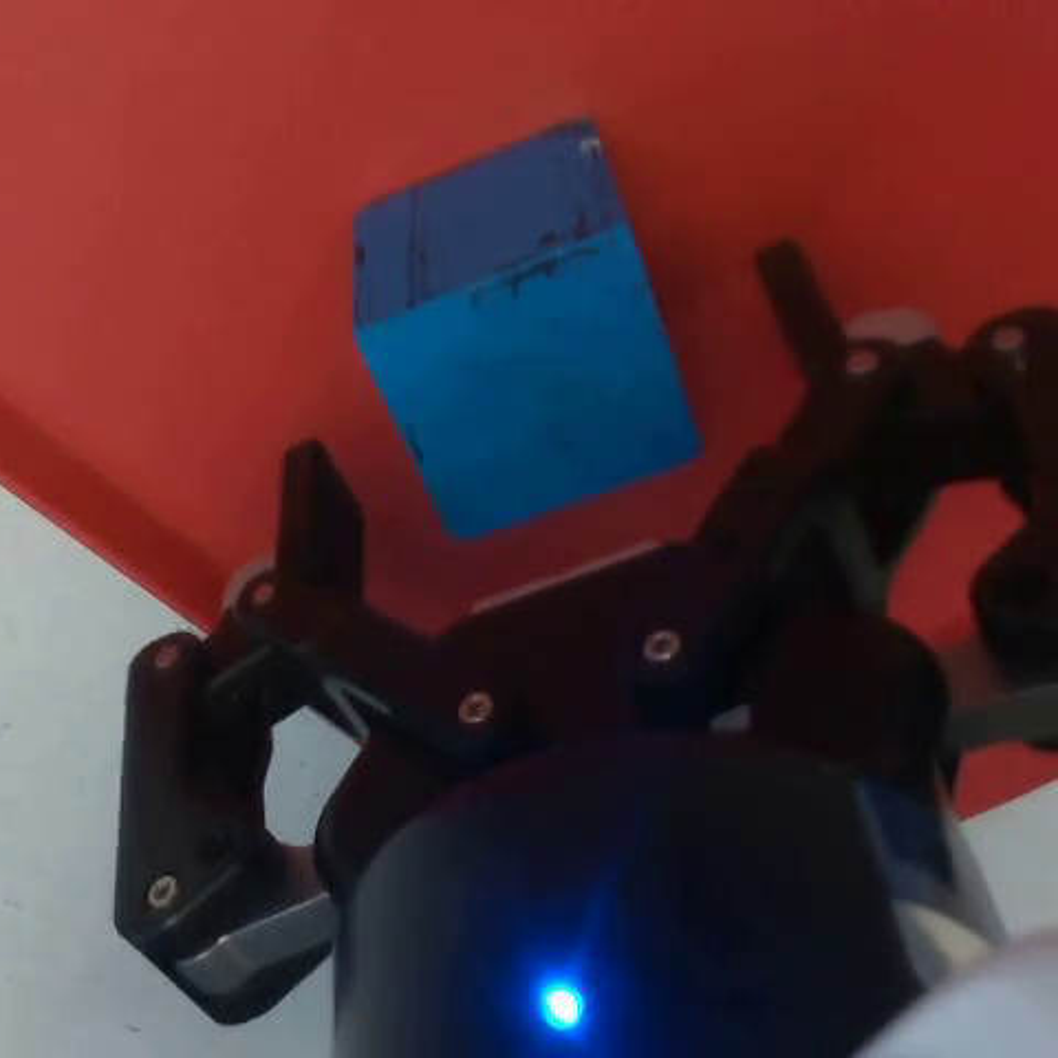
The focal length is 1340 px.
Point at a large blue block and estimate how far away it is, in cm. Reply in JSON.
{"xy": [512, 336], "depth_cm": 22.7}
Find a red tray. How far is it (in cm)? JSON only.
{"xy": [60, 221], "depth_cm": 27.1}
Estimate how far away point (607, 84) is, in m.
0.253
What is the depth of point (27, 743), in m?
0.364
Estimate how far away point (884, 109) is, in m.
0.255
